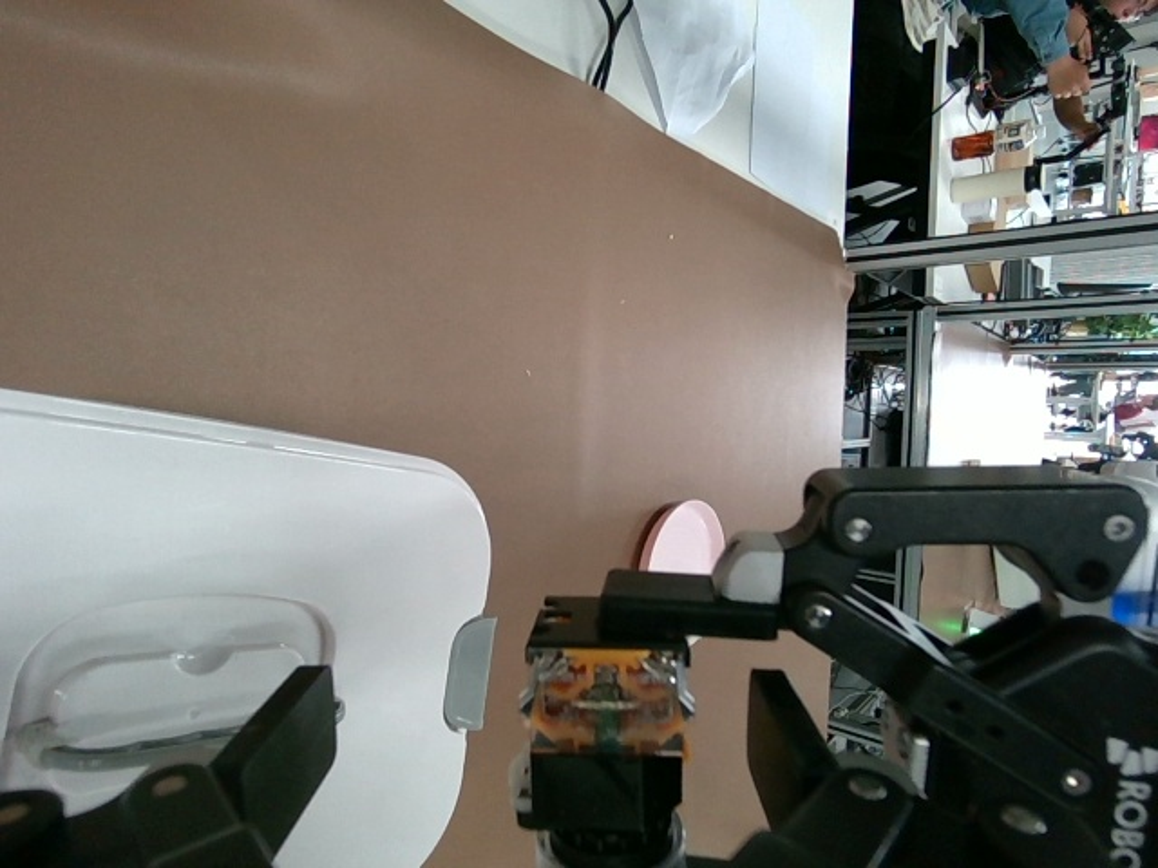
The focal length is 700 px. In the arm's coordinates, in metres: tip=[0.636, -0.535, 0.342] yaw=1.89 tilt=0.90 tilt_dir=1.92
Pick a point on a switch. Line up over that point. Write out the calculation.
Switch: pixel (605, 722)
Going straight down, the gripper lands at: (194, 583)
Offset right in the picture: about 0.022 m
Offset up in the picture: about -0.012 m
Picture right, in the arm's axes = (cos(yaw), sin(yaw)) = (cos(1.89), sin(1.89)) = (-0.314, 0.949)
Picture up, in the arm's axes = (-sin(yaw), cos(yaw)) = (-0.949, -0.314)
Move = offset right * picture right + offset up * picture up = 0.022 * (-0.314, 0.949) + (-0.012) * (-0.949, -0.314) = (0.004, 0.025) m
New position = tip + move = (0.636, -0.535) + (0.004, 0.025) = (0.640, -0.510) m
Length of the move = sqrt(0.004^2 + 0.025^2) = 0.025 m
Lined up to begin with (within 0.02 m)? 0.025 >= 0.02, so no
